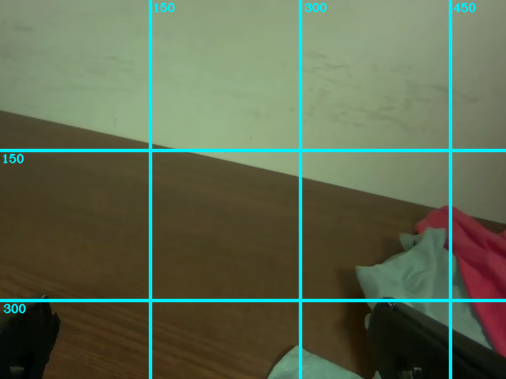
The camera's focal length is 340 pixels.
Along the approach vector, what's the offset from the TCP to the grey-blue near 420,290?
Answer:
Still 19.5 centimetres.
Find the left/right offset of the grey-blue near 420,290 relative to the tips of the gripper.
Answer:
20.6 centimetres to the right, approximately.
